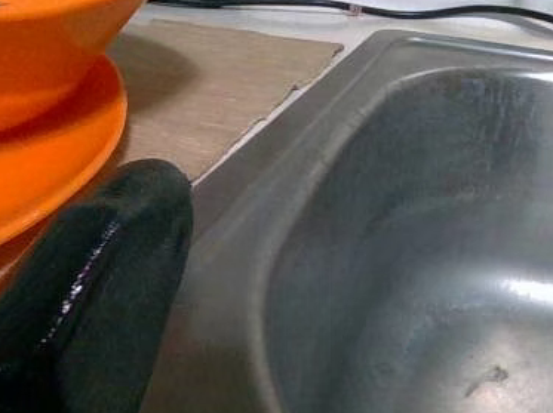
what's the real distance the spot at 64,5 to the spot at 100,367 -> Straight line: 12.1 centimetres.
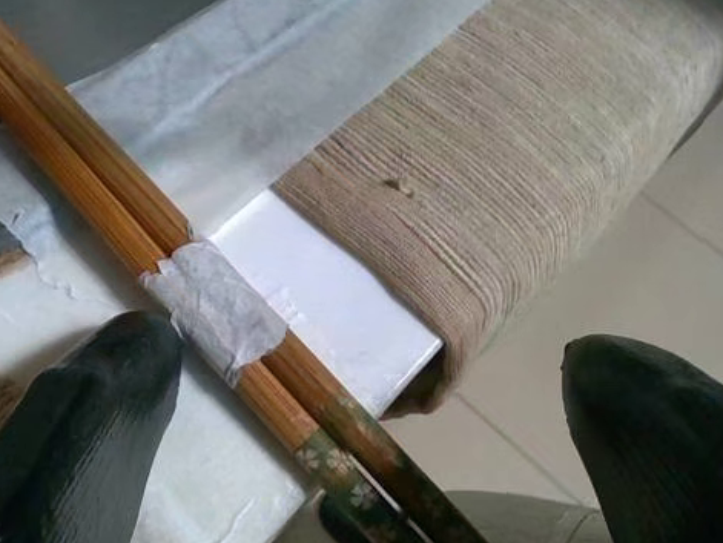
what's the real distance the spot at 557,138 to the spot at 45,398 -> Straight line: 12.0 centimetres.
